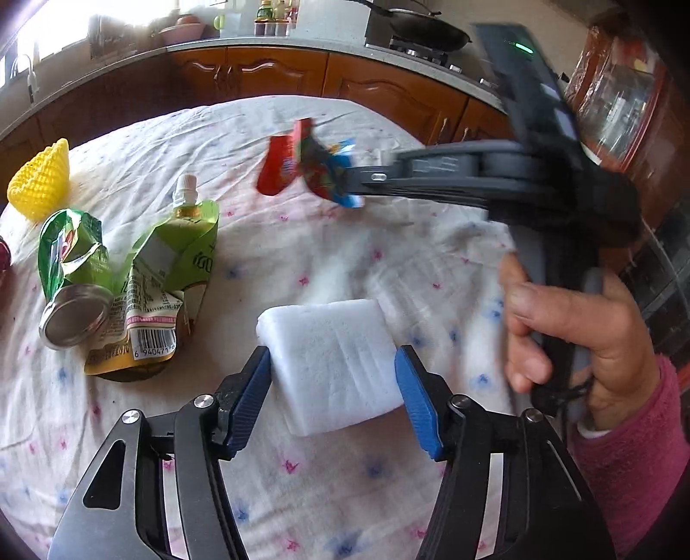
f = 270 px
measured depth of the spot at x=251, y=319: 13.7 centimeters
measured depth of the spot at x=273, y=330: 11.1 centimeters
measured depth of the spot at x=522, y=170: 6.7 centimeters
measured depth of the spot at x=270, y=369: 10.9 centimeters
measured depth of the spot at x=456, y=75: 52.0 centimeters
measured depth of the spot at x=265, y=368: 10.3 centimeters
